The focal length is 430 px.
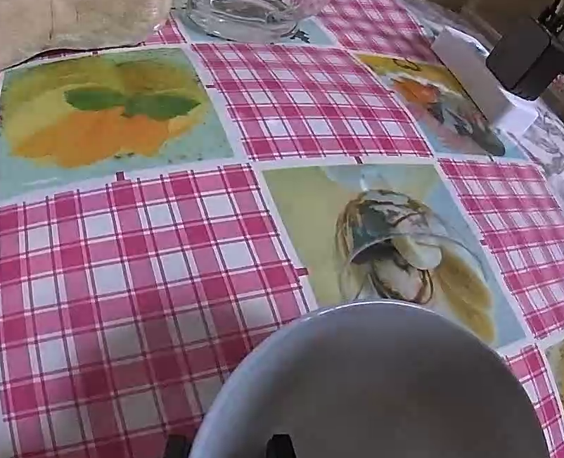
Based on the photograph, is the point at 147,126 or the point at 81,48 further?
the point at 81,48

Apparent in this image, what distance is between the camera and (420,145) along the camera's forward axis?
26.6 centimetres

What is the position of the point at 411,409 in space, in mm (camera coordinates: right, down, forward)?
(46, 58, 133)

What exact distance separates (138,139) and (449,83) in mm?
277

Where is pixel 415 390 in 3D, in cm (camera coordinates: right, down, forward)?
(4.6, 5.1, 13.2)

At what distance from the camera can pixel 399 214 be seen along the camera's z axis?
0.22m

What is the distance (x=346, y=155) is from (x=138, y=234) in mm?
121

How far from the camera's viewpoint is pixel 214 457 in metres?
0.09

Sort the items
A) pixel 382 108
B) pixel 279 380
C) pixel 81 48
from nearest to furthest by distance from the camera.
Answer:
pixel 279 380 < pixel 81 48 < pixel 382 108

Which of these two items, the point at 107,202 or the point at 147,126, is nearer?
the point at 107,202

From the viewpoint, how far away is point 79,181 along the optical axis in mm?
180

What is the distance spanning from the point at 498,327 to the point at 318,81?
184mm

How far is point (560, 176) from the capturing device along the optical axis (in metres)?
0.33

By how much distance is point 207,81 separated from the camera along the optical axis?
0.24 meters

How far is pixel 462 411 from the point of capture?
0.13 metres

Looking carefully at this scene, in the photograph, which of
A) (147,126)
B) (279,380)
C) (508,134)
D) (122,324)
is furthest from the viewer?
(508,134)

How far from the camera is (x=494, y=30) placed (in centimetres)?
52.2

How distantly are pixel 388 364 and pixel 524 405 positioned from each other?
0.164 feet

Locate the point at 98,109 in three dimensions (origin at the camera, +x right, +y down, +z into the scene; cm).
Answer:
(-9.2, -6.8, 20.9)

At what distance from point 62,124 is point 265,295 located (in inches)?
5.31

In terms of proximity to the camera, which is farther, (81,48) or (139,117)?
(81,48)

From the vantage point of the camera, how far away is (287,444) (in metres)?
0.11

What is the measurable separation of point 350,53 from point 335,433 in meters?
0.29
